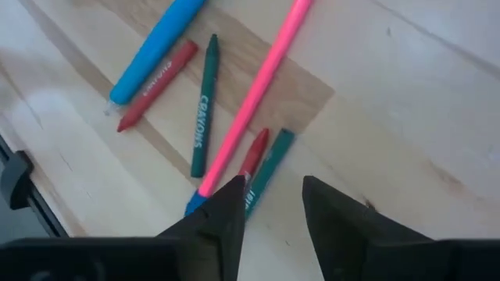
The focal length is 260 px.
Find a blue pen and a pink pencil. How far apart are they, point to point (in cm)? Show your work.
Blue pen: at (156, 48), depth ≈ 16.3 cm
Pink pencil: at (254, 88), depth ≈ 14.1 cm
Gap in the image plane ≈ 7.0 cm
Depth gap = 16.3 − 14.1 = 2.2 cm
Straight-line distance = √(gap in the image plane² + depth gap²) = √(7.0² + 2.2²) = 7.3 cm
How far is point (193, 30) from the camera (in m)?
0.162
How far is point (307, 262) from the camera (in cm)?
13.8
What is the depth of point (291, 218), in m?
0.140
